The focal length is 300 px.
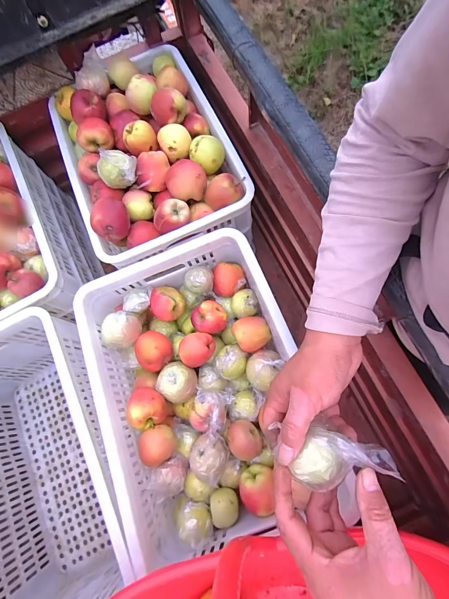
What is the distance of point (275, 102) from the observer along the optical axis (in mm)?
468

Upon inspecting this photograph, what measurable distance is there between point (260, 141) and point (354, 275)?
455 mm

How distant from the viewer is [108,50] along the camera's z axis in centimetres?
102.4

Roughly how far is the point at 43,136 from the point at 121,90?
0.28 meters

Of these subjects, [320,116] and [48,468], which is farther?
[320,116]

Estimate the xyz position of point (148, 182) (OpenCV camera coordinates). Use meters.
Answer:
(-0.159, -0.245, 0.626)

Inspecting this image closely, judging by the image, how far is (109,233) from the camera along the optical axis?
59.9 cm

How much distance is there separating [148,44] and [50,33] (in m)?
0.24

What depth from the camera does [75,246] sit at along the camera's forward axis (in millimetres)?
827

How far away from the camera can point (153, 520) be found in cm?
53.1

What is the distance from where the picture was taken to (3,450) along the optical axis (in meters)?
0.71

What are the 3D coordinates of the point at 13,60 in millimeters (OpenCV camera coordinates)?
(-427, -483, 605)

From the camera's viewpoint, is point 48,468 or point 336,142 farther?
point 336,142

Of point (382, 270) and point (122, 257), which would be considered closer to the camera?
point (382, 270)

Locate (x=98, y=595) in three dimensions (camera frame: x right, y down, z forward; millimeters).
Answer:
(-209, 489, 494)

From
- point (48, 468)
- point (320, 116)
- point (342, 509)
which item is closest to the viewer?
point (342, 509)

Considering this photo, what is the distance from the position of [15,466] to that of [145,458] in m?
0.43

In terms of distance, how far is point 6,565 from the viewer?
0.60 metres

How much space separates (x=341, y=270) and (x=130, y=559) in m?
0.51

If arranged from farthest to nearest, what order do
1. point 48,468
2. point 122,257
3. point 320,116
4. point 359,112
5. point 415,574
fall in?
point 320,116 > point 48,468 > point 122,257 > point 359,112 > point 415,574

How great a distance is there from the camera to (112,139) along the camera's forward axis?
0.67 m

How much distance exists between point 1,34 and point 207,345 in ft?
2.40

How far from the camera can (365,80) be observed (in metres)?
1.57
